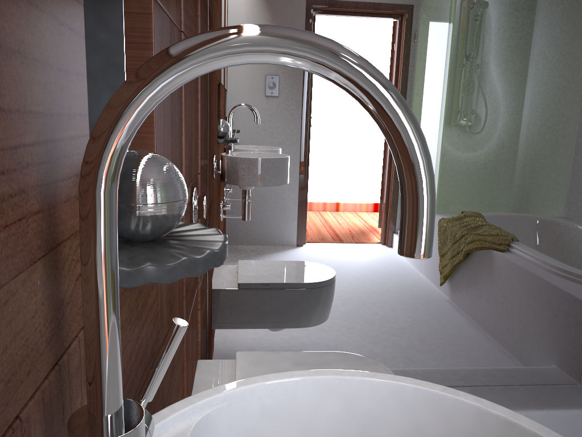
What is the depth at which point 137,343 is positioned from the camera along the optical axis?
1.99ft

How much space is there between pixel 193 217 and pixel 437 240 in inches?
38.0

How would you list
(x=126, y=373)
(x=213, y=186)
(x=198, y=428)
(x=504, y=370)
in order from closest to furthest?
(x=198, y=428)
(x=126, y=373)
(x=213, y=186)
(x=504, y=370)

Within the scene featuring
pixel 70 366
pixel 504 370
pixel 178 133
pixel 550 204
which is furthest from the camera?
pixel 504 370

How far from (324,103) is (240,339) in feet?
2.84

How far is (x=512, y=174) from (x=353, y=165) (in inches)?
22.2

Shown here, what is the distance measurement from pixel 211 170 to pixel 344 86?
143cm

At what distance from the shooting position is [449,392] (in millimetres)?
484

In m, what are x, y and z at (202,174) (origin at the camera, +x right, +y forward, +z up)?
(-0.25, 1.42, 0.12)

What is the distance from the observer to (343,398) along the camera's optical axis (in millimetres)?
509

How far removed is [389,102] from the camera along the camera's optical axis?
25 centimetres

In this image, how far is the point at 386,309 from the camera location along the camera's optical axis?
182 cm

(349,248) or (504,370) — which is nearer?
(349,248)

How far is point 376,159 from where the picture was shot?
170 centimetres

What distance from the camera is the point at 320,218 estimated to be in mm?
1725

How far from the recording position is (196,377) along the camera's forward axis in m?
1.37

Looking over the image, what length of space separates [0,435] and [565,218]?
75.8 inches

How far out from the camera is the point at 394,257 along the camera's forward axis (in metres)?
1.78

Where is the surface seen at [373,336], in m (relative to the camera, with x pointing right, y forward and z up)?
(0.30, 1.84, -0.43)

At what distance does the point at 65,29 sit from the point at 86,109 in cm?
7

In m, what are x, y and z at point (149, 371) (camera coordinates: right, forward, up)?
(-0.09, 0.33, -0.10)

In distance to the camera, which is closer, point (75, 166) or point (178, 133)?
point (75, 166)

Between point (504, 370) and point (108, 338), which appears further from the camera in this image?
point (504, 370)
